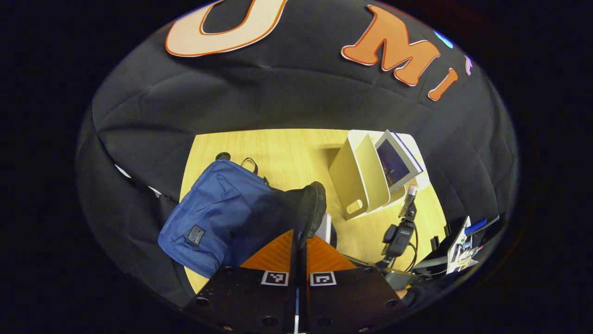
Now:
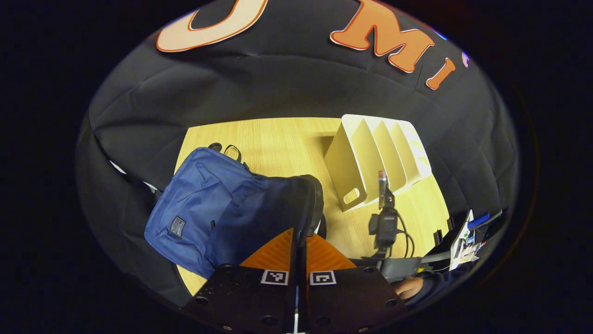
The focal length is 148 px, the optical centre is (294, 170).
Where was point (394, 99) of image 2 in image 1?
[396, 112]
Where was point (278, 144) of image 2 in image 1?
[285, 155]
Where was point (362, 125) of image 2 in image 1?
[366, 139]
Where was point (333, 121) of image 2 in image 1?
[338, 134]
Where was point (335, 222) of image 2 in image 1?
[338, 231]
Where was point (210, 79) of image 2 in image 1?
[221, 89]
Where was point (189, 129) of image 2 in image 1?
[196, 136]
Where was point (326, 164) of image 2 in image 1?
[330, 176]
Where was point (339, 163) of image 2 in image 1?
[343, 174]
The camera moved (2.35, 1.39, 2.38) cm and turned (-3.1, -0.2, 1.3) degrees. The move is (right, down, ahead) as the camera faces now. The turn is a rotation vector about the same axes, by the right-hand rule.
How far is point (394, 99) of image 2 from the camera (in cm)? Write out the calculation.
Match in image 1: (396, 112)
Lens distortion: too large to triangulate
Depth by eye ≈ 48.5 cm
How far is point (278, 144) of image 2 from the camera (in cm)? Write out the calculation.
Match in image 1: (285, 155)
Lens distortion: small
Without the rotation = (285, 155) rotated by (3.1, 0.2, -1.3) degrees = (285, 147)
Parallax in x = 285 − 278 = 7 px, too small to triangulate
Depth by eye ≈ 51.8 cm
